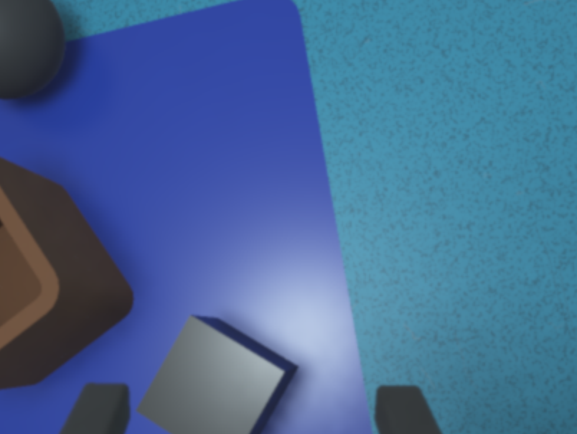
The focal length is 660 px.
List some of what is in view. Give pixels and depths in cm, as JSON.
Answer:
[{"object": "cube", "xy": [217, 390], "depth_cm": 29.0}]

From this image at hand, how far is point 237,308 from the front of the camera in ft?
1.14

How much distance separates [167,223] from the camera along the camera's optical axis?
36.0cm

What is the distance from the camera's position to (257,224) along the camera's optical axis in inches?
13.88

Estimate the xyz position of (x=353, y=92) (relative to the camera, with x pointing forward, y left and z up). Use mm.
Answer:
(358, -35, 66)

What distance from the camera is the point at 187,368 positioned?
0.29 metres

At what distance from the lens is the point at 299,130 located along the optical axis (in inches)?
14.11

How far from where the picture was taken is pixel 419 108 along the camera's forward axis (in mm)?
351

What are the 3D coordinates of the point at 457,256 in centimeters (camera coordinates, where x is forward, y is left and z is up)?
(33.5, -8.5, -2.0)

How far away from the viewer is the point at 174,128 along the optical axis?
1.212 ft

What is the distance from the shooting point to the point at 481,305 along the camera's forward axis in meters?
0.33
